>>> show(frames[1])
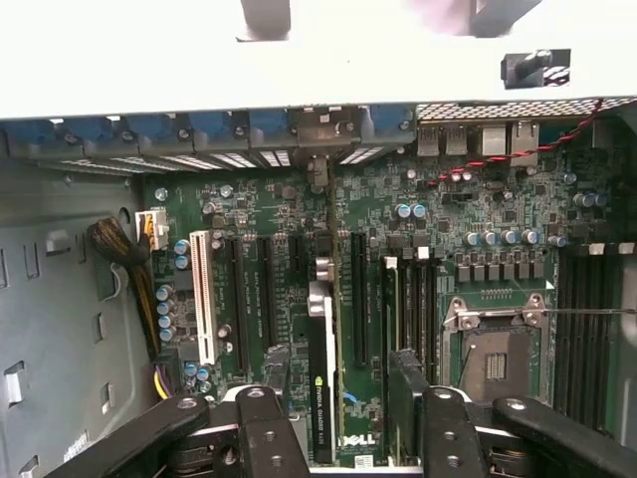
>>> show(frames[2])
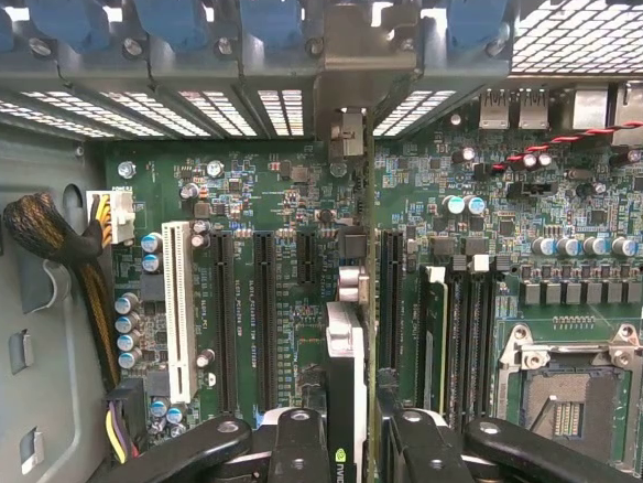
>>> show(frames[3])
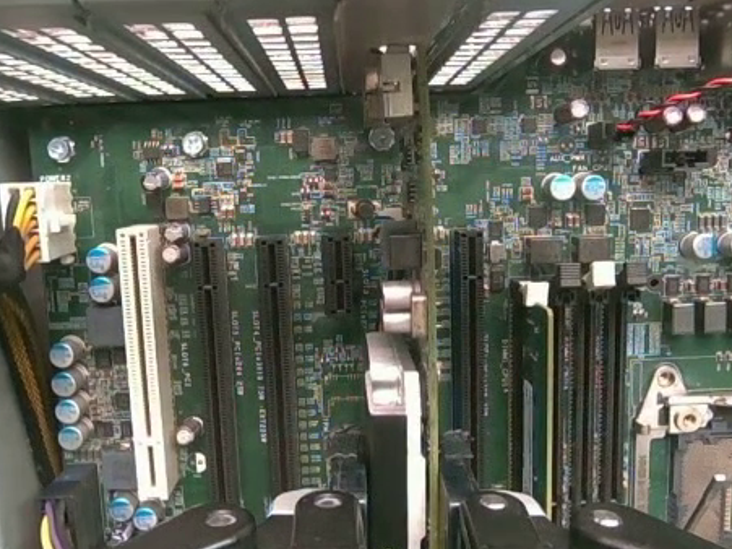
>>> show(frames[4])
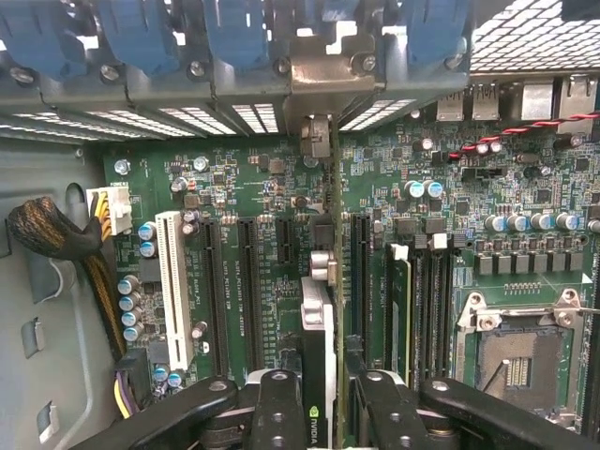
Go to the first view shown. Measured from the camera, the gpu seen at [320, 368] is 19.3cm away.
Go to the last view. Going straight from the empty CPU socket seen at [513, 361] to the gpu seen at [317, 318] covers 15.2cm.
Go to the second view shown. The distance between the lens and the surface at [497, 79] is 10.4cm.
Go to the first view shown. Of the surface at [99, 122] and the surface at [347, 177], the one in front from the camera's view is the surface at [99, 122].
